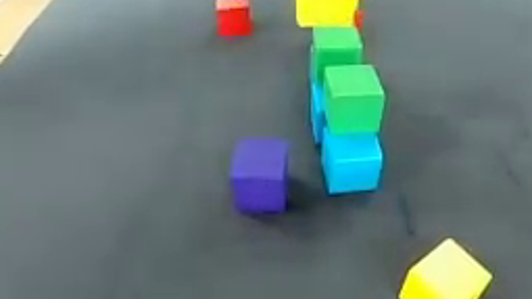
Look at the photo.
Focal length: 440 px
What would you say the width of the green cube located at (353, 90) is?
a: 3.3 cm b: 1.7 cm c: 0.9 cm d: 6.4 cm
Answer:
a
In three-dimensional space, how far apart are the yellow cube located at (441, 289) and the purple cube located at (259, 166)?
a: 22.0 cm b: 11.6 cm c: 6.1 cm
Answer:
b
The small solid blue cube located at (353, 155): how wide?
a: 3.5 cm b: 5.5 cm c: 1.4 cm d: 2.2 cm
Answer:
a
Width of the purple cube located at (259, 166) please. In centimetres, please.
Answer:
3.1 cm.
